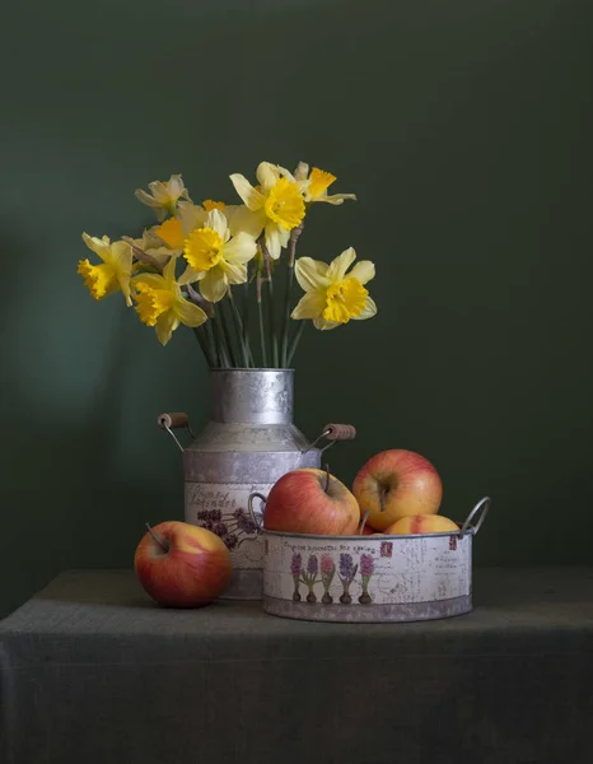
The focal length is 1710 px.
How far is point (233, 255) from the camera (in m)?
1.418
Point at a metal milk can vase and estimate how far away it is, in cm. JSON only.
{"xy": [241, 461], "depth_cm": 141.8}
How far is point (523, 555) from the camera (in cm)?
165.4
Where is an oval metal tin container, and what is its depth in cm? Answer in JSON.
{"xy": [372, 574], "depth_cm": 128.5}
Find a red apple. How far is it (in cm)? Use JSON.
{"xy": [182, 564], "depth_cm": 134.0}
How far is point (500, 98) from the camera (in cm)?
165.9
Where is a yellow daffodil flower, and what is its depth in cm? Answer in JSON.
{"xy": [271, 205], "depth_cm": 142.2}
